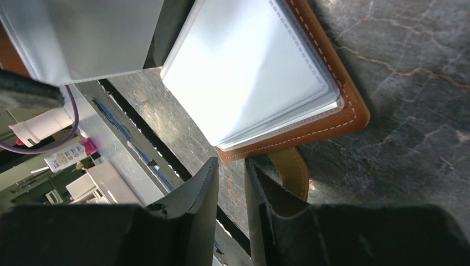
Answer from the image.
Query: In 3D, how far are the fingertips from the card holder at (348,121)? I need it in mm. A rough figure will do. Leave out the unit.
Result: 80
